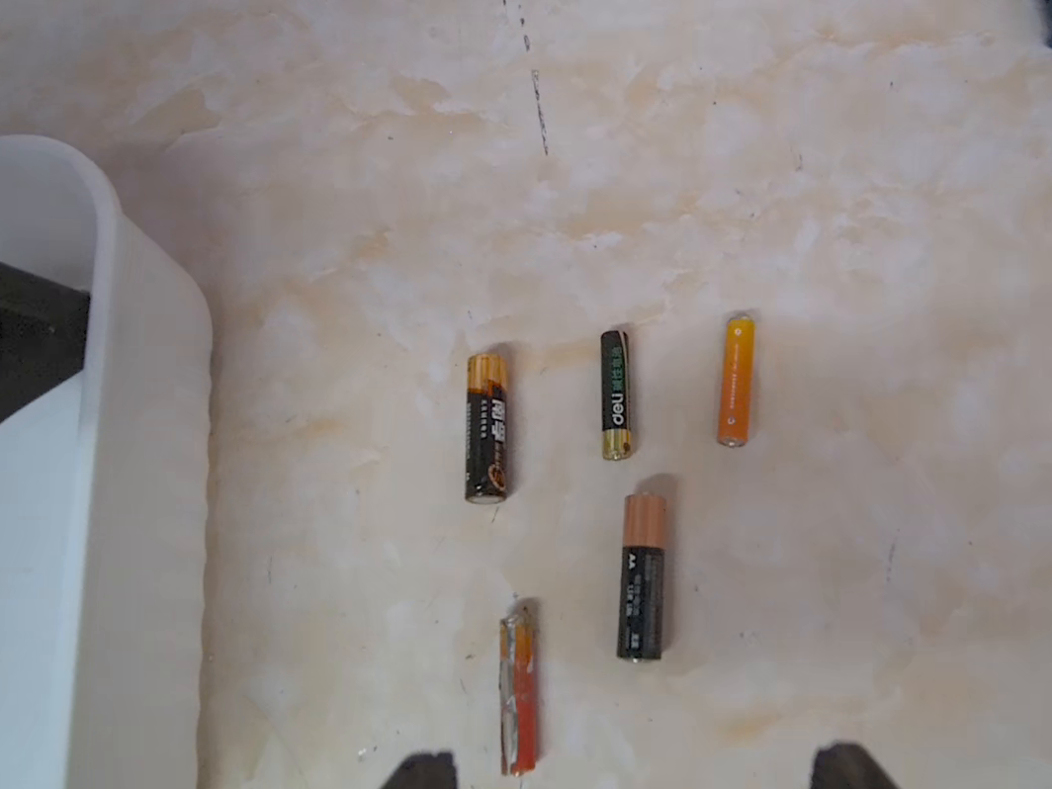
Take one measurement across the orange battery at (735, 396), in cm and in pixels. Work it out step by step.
True size ≈ 4.5 cm
Edge pixels: (732, 446), (741, 315)
Apparent size = √((741 - 732)² + (446 - 315)²) = 131 px
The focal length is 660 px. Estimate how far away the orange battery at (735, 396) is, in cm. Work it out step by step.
Distance from the camera = focal length · true size / apparent size = 660 · 4.5 / 131 = 22.7 cm
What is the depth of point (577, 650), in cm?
22.1
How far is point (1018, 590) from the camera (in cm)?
21.2
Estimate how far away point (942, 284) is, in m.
0.246
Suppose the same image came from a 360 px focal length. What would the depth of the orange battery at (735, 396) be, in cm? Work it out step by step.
Distance from the camera = focal length · true size / apparent size = 360 · 4.5 / 131 = 12.4 cm
